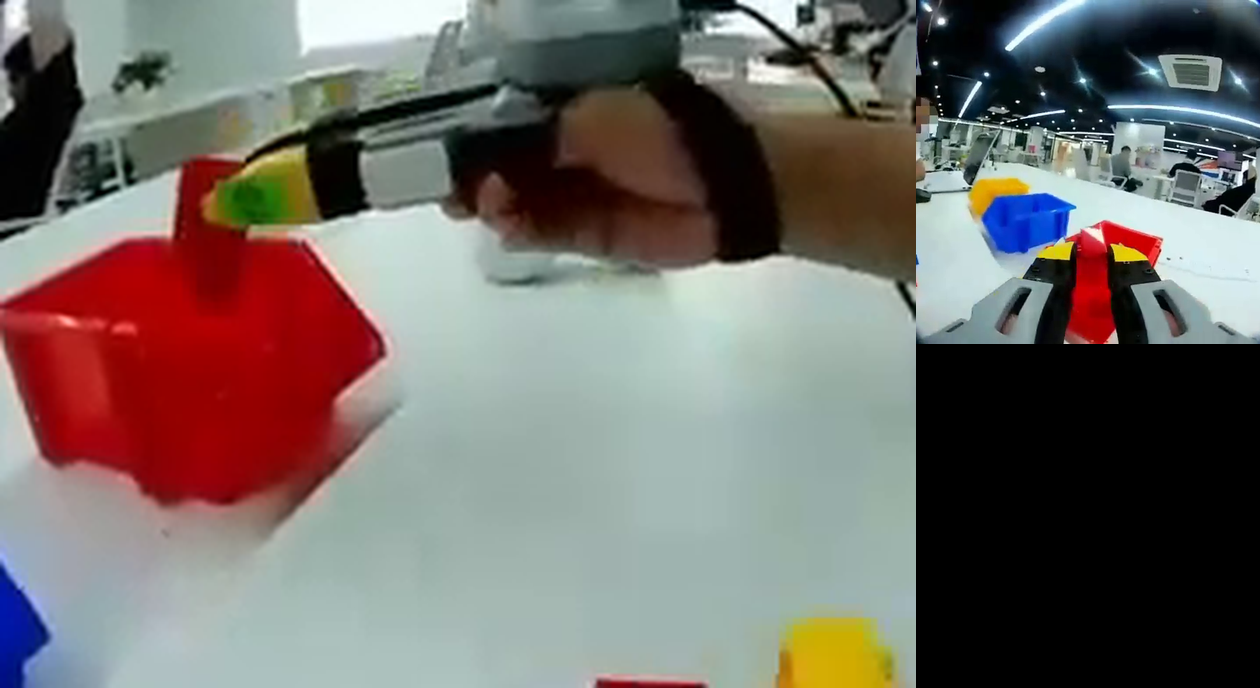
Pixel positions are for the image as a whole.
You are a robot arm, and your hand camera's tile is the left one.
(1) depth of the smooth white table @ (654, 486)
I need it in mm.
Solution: About 272 mm from the camera.
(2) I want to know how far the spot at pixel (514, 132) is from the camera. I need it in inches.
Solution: Close to 9.9 in.
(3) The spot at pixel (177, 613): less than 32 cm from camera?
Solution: yes
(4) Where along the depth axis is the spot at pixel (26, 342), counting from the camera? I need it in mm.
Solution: The camera is 326 mm from the spot at pixel (26, 342).
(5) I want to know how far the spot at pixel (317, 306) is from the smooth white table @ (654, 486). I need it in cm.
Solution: It's about 17.8 cm.
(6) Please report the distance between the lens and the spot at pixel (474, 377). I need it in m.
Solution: 0.374 m or so.
